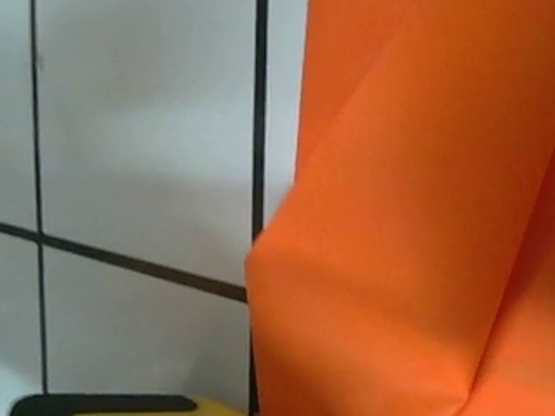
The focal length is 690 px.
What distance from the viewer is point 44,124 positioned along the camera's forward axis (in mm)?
219

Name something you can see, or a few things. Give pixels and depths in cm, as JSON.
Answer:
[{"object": "paper", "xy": [448, 235], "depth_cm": 11.3}]

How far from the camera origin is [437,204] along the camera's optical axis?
11.3 cm

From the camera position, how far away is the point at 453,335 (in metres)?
0.116

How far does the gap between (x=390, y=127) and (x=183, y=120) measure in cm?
7.0

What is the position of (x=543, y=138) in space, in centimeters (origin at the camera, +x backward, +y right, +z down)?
(-10.8, 4.2, -1.1)

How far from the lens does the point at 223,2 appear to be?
159mm

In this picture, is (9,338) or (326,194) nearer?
(326,194)

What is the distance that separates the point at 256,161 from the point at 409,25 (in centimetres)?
5.4

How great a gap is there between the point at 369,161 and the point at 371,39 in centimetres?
2.6

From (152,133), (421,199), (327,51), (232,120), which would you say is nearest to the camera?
(421,199)

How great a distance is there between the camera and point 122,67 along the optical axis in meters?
0.188

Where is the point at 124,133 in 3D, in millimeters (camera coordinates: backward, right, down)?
(-190, -42, -20)

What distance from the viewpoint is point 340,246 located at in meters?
0.126

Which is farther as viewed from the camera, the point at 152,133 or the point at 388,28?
the point at 152,133

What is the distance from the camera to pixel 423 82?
0.113 m

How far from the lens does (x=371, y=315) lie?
0.406 ft
